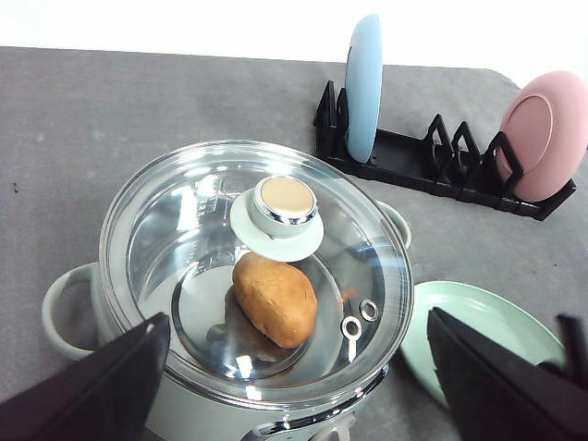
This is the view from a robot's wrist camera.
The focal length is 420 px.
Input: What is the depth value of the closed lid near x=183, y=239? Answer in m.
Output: 0.395
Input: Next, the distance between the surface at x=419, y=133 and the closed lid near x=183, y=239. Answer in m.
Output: 0.547
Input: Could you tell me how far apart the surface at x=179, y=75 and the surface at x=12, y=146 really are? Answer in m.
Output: 0.282
